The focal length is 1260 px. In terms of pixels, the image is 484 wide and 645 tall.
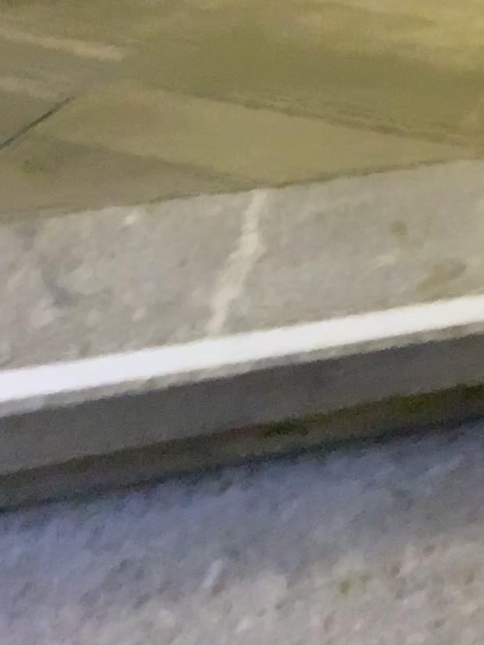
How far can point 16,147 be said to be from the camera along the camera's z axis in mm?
1612

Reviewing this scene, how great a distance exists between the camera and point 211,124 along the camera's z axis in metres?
1.68

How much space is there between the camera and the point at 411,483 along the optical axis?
1299mm

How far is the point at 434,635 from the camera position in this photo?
113 centimetres

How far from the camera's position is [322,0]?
2082 millimetres

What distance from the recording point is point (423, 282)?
1.34 m

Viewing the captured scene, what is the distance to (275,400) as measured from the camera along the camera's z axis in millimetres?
1241

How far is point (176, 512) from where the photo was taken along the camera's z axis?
1.27 metres
